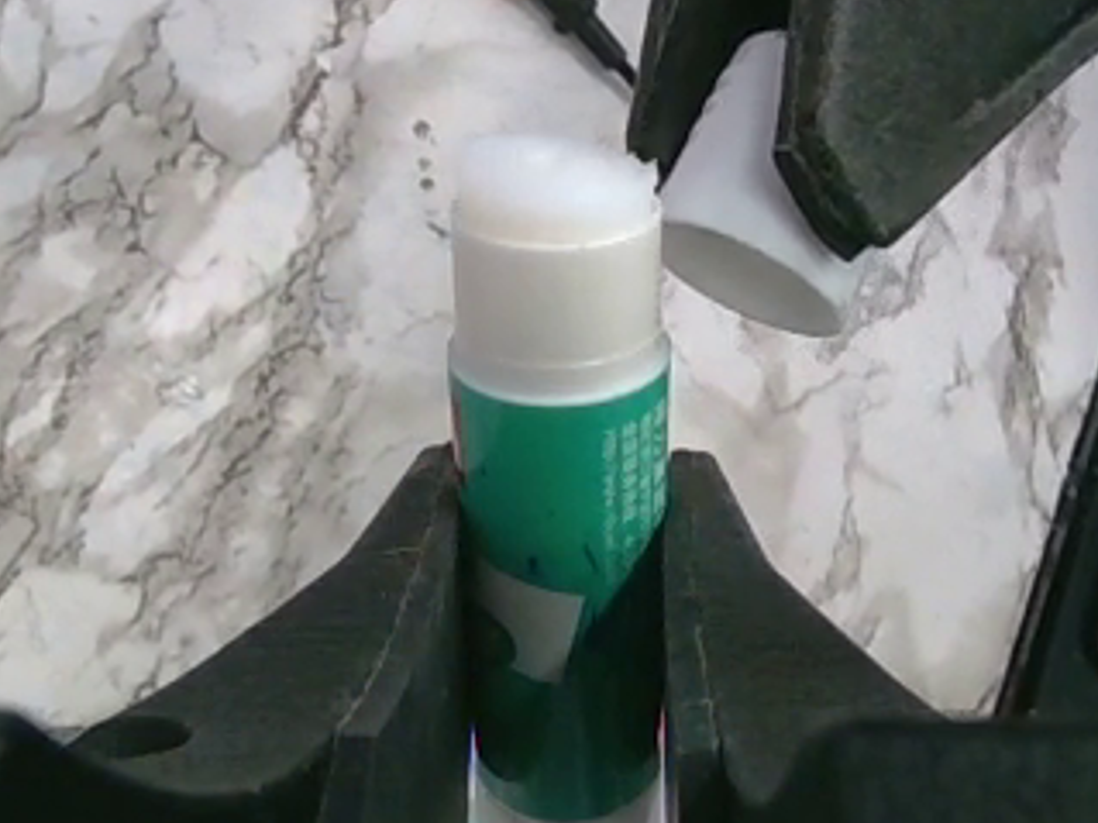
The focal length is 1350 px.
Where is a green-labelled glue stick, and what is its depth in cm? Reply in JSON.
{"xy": [562, 356], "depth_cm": 10.8}
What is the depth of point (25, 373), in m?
0.34
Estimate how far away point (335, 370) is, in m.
0.39
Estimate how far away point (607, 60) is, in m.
0.48
